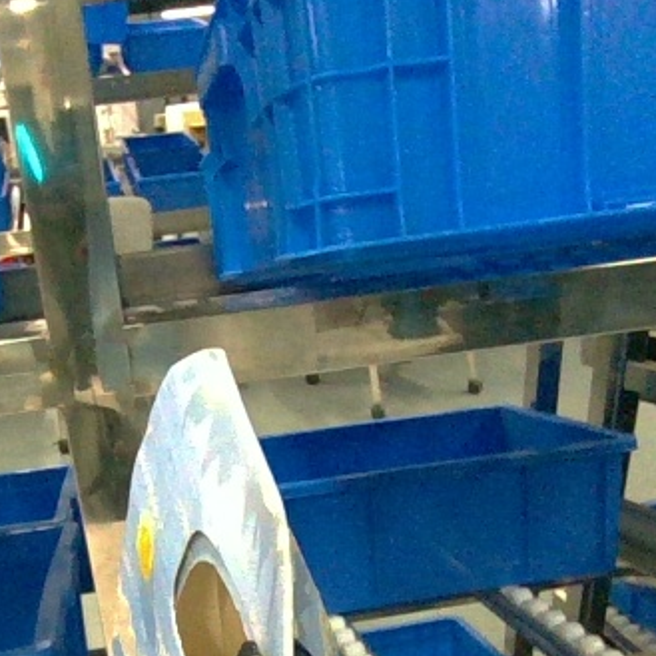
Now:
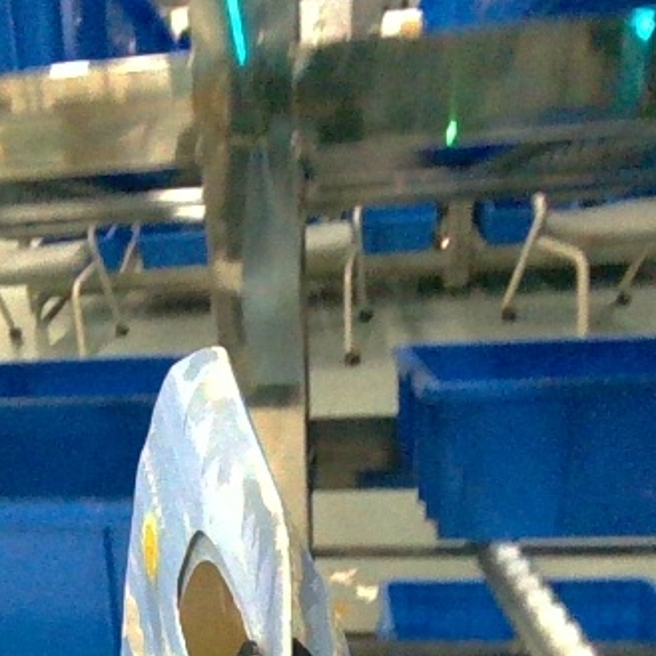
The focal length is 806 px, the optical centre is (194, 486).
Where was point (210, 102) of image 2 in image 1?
[59, 364]
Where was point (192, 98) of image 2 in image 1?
[45, 362]
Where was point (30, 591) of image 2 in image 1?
out of view
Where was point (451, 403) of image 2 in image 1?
hidden
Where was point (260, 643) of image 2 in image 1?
on the gripper
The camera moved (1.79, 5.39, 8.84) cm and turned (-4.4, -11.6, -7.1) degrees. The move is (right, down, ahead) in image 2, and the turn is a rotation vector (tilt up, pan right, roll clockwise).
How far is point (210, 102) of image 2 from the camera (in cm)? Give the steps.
Same point in image 1: (59, 364)
Lens distortion: small
Without the rotation = (59, 364) rotated by (4.4, 11.6, 7.1) degrees = (242, 296)
Parallax in y = 296 - 102 = 194 px
Pixels from centre = 296 - 486 = -190 px
Depth = (focal length * move down - pixels from centre * move ahead) / parallax = (806 * 5.39 - (-190) * 8.84) / 194 = (4344.34 - (-1679.6)) / 194 = 6023.94 / 194 = 31.1 cm
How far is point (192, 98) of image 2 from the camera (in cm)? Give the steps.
Same point in image 1: (45, 362)
Lens distortion: small
Without the rotation = (45, 362) rotated by (4.4, 11.6, 7.1) degrees = (229, 293)
Parallax in y = 293 - 98 = 195 px
Pixels from centre = 293 - 486 = -193 px
Depth = (focal length * move down - pixels from centre * move ahead) / parallax = (806 * 5.39 - (-193) * 8.84) / 195 = (4344.34 - (-1706.12)) / 195 = 6050.46 / 195 = 31.0 cm
